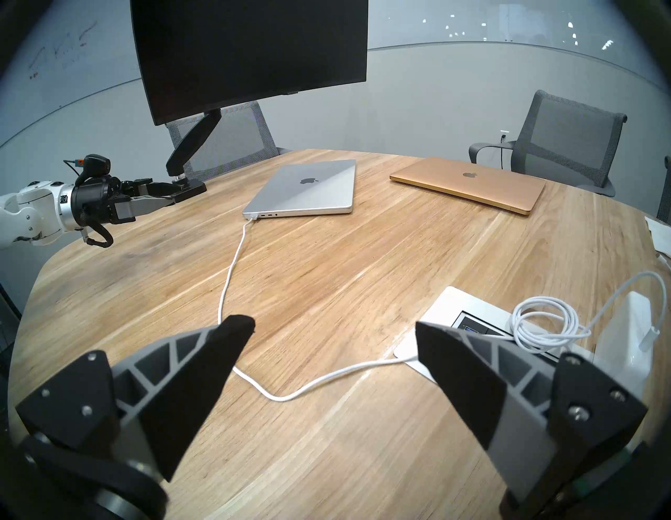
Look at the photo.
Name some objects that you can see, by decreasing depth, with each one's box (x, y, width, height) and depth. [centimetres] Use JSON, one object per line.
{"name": "gray mesh chair", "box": [166, 101, 123, 80], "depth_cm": 117.8}
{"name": "silver laptop", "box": [243, 159, 113, 59], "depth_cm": 55.8}
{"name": "black monitor", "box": [131, 0, 237, 125], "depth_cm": 47.4}
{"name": "gold laptop", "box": [390, 157, 155, 58], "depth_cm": 46.1}
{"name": "white charging cable", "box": [509, 271, 158, 83], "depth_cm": 19.7}

